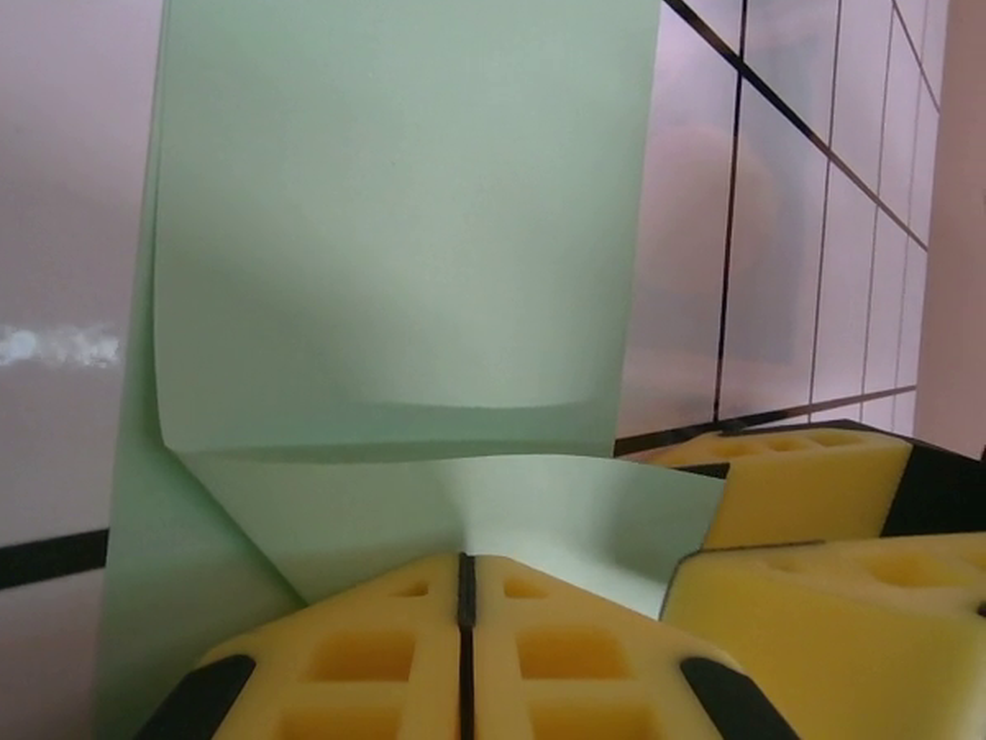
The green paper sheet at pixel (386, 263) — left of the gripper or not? yes
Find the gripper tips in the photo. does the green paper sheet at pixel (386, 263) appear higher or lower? The green paper sheet at pixel (386, 263) is higher in the photo.
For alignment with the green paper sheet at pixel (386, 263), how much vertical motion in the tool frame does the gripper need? Roughly 1.7 inches up.
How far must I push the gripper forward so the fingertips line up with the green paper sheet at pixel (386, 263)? Close to 0.6 inches.
